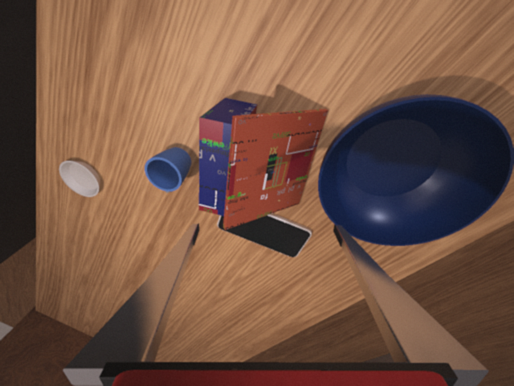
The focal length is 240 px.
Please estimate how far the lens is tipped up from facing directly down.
36°.

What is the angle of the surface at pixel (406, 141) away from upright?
90°.

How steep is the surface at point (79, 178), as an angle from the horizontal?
2°.

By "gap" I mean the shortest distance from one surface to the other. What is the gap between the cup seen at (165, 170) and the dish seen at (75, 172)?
127 millimeters.

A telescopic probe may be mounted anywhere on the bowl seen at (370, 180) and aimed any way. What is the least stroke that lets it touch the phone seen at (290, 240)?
71 millimeters.

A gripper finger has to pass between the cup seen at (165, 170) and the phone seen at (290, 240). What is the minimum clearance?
67 millimeters.

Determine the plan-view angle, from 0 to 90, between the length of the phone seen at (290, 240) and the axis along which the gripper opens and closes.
18°.

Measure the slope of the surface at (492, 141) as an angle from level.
73°.

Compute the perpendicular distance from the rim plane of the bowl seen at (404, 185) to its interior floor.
54 millimeters.

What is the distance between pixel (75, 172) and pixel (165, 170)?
178 millimeters.

